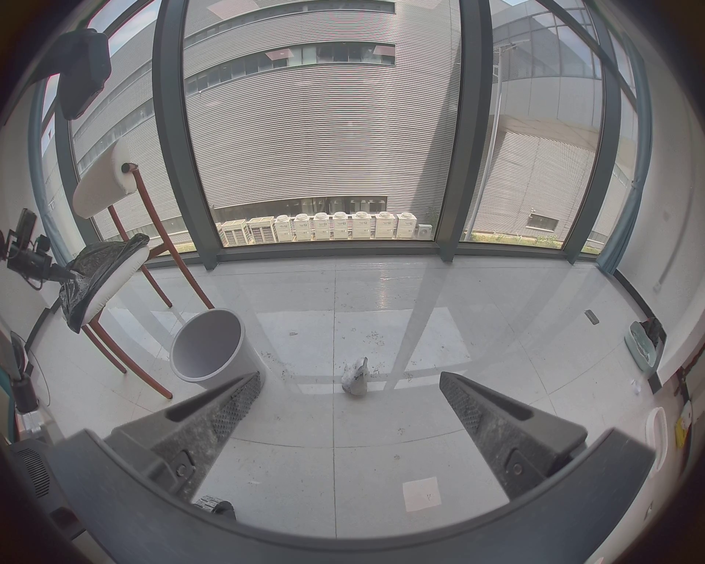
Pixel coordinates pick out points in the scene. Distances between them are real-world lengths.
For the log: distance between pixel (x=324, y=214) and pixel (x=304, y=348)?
Roughly 74.7 cm.
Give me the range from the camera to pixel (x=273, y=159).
Somewhere near 84.3 cm.
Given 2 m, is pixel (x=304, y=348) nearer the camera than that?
yes
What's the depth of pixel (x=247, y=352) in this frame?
Roughly 44.8 cm.
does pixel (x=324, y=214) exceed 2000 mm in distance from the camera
no
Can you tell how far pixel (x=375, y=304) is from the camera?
83.4 cm.
